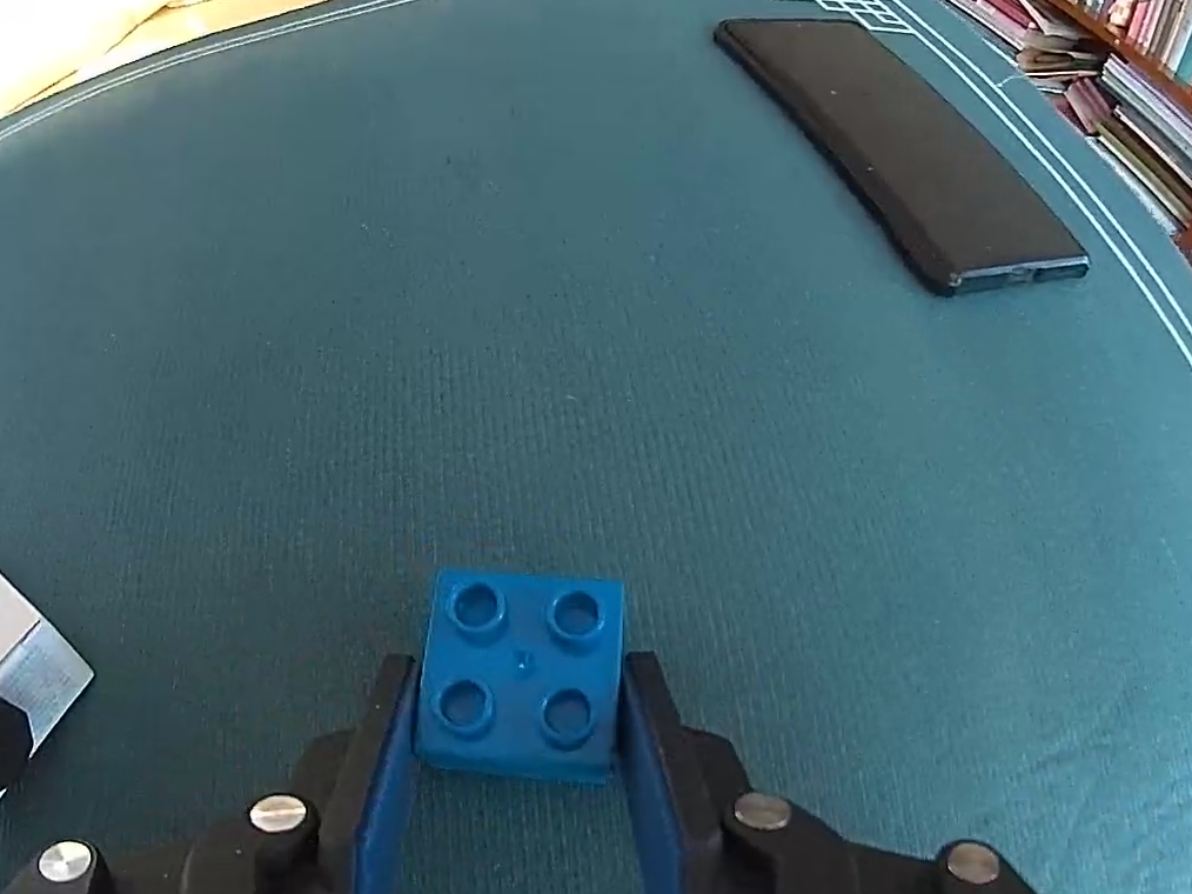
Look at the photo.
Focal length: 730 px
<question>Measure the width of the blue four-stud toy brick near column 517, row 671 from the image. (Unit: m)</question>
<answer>0.030</answer>
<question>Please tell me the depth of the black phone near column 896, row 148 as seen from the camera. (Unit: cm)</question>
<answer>19.9</answer>
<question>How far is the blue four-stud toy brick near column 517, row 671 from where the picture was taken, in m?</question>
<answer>0.107</answer>
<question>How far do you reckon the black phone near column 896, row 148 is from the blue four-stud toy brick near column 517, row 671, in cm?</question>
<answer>21.3</answer>
